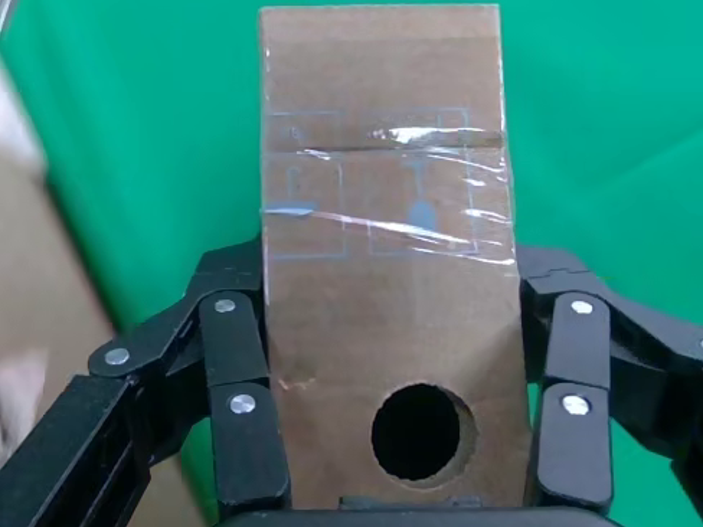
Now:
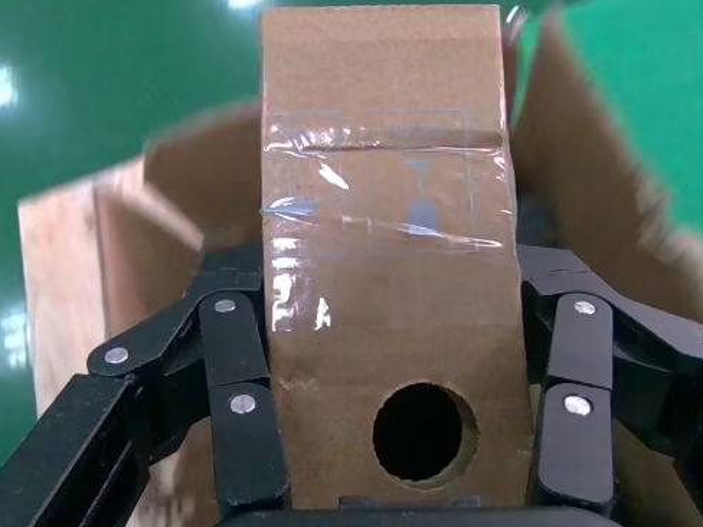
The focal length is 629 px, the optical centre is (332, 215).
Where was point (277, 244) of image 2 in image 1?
moved
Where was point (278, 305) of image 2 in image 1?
moved
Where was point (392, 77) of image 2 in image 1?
moved
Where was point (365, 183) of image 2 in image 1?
moved
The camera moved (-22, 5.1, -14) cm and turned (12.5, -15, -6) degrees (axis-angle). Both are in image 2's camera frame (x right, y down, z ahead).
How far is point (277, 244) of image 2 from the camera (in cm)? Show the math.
Same point in image 1: it moved, so can't triangulate
Depth by eye: about 12.8 cm
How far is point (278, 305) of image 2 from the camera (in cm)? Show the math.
Same point in image 1: it moved, so can't triangulate
Depth by eye: about 12.7 cm
